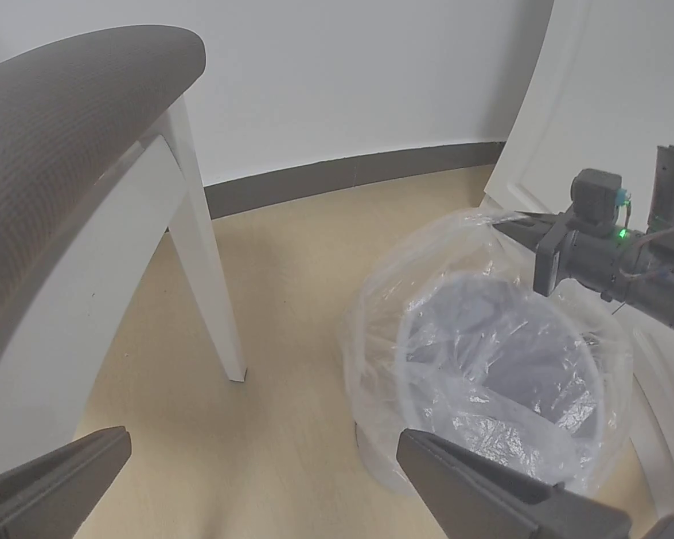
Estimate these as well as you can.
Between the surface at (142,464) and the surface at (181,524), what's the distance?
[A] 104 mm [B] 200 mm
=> [A]
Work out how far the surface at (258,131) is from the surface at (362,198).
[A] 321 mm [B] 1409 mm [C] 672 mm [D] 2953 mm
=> [A]
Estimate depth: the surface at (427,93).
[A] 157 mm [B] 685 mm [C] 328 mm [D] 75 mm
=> [B]
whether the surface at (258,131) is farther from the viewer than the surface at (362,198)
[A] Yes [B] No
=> [B]
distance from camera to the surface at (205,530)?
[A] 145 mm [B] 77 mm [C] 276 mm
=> [C]
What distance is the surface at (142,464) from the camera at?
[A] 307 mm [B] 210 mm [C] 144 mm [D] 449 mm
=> [A]
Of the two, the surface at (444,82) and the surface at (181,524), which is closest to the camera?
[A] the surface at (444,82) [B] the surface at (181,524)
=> [B]
